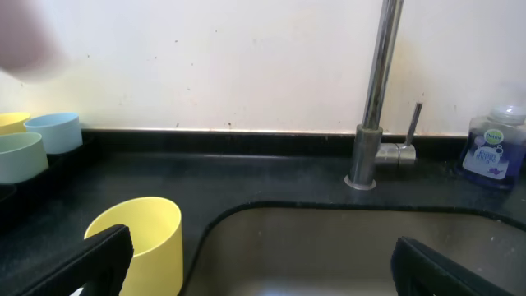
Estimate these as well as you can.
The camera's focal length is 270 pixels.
With x set to the yellow cup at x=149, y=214's center column, would img[:, x:] contain the faucet's center? Yes
To place a cup beside the faucet on the side away from the yellow cup, should it go left or right of the faucet in the image? Right
At a constant speed, which of the yellow cup or the faucet would the camera reach later if heading straight for it? The faucet
Which fits the blank to make this false, farther from or closer to: 'the yellow cup is ___ the camera than the faucet'? Farther from
